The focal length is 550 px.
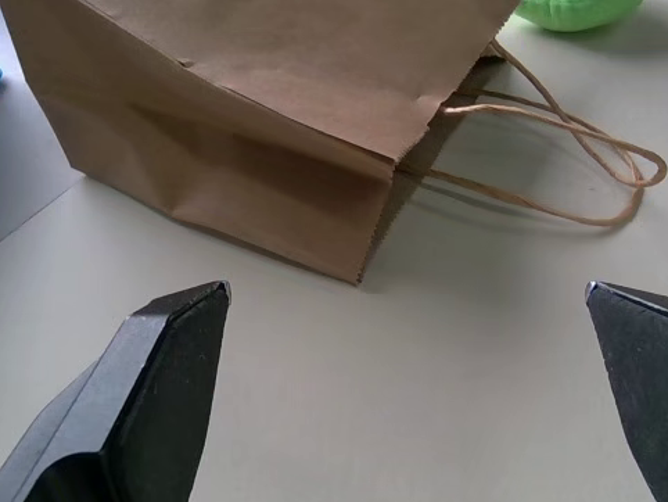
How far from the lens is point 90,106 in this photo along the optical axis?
220 millimetres

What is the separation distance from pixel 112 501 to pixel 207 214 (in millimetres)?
177

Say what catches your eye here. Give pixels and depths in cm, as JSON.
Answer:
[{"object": "bag", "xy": [255, 93], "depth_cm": 18.4}]

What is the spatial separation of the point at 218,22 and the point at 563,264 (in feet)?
0.530

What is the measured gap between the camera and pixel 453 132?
0.281m

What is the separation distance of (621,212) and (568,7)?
149mm

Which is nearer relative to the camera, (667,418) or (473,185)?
(667,418)

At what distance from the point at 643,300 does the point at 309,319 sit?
14.0 centimetres

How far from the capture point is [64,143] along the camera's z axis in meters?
0.248

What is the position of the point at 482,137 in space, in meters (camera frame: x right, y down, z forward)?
(0.076, -0.057, 0.276)

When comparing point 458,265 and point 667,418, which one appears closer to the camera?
point 667,418

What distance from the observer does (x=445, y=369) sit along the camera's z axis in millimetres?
190

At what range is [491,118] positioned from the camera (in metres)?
0.286

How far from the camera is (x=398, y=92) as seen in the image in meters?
0.211

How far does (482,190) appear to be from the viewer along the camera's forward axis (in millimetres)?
249

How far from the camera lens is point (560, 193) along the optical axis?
247 mm

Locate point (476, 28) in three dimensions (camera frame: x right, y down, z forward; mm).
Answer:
(65, -102, 250)

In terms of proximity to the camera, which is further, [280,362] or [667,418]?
[280,362]
